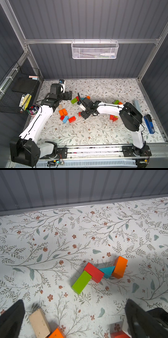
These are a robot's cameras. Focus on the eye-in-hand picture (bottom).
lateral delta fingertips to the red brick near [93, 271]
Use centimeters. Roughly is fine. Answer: Estimate: 6 centimeters right.
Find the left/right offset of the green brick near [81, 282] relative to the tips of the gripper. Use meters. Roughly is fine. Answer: That's 0.02 meters right.
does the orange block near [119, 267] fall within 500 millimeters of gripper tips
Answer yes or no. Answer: yes
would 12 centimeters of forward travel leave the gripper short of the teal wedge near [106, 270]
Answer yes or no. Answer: yes
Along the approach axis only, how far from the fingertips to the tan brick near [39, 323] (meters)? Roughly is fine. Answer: That'd be 0.08 meters.
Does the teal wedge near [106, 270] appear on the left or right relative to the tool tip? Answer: That's right.
